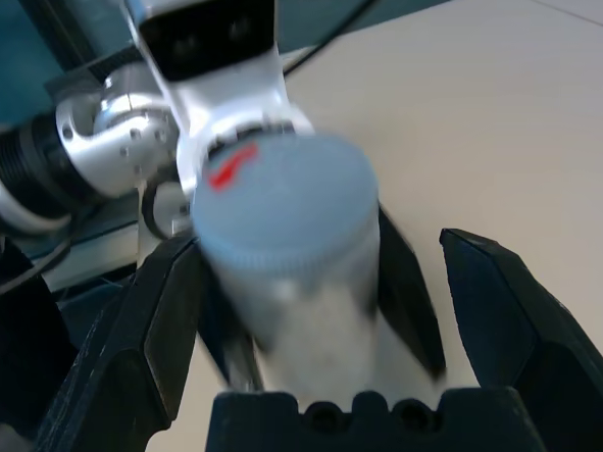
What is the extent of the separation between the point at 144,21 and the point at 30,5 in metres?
0.989

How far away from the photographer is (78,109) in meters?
0.209

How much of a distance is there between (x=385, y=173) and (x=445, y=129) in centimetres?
9.4

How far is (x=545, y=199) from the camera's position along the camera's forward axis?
0.333 m

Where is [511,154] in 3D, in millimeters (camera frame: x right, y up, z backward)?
(198, 67, -380)

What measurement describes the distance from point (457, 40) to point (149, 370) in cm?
63.5

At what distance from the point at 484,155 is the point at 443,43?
278 millimetres

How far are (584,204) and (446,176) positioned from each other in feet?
0.359

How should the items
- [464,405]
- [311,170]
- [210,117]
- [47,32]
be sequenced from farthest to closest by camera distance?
[47,32], [210,117], [311,170], [464,405]

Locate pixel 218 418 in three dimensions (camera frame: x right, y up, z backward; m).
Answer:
(-0.012, -0.029, -0.060)

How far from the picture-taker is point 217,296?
12.4 centimetres

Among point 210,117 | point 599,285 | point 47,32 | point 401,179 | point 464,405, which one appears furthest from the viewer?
point 47,32

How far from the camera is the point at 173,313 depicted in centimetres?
8.9

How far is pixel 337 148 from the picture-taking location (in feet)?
0.382

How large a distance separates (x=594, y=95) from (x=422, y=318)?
41.8 centimetres

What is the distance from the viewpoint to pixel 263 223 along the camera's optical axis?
101 millimetres

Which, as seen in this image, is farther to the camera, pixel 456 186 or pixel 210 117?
pixel 456 186

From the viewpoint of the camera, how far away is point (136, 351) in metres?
0.070

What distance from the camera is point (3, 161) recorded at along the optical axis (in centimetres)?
21.0

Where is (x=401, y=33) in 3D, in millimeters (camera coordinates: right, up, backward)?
(159, 308, -638)

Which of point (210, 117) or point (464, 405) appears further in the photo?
point (210, 117)

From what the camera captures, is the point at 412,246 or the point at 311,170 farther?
the point at 412,246

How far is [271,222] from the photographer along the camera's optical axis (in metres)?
0.101
